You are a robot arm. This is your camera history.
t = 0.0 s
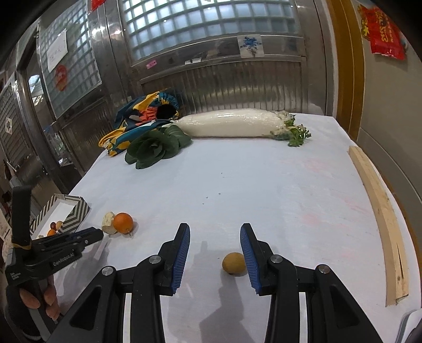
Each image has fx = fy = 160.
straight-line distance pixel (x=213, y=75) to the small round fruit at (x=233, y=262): 56 cm
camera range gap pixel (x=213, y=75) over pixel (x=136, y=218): 22 cm
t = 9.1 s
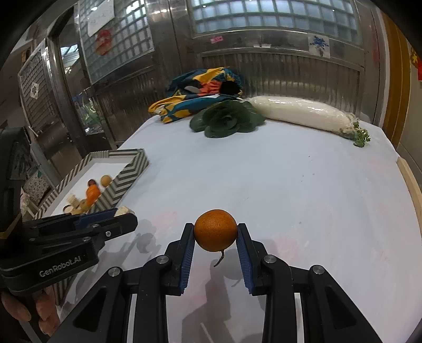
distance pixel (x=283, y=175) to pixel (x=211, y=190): 11 cm
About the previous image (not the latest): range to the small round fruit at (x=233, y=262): 15 cm
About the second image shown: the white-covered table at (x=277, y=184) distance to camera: 22 cm
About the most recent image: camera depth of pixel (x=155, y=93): 67 cm
